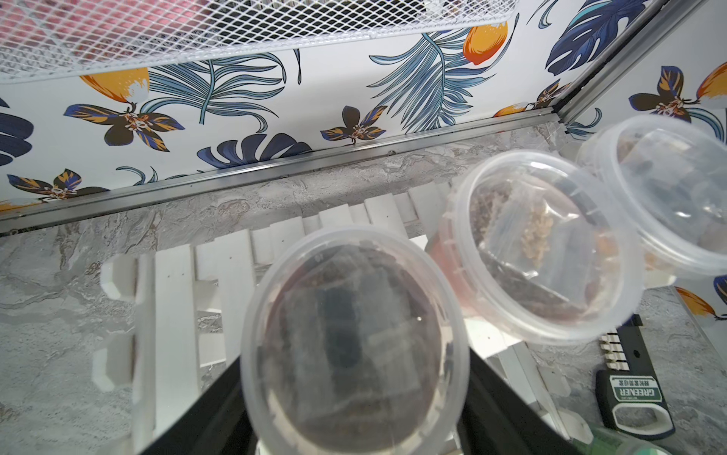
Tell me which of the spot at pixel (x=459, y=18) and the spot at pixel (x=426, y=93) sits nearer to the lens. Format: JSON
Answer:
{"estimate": "spot at pixel (x=459, y=18)"}
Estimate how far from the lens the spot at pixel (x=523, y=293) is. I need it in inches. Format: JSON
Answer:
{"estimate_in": 3}
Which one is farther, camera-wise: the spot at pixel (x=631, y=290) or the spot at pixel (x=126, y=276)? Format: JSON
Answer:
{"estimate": "spot at pixel (x=126, y=276)"}
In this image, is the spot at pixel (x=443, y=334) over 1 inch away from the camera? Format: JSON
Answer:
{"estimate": true}
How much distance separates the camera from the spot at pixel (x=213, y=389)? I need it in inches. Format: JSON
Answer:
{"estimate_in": 3}
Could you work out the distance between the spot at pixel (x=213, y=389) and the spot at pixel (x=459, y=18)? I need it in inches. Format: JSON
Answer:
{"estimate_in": 10}
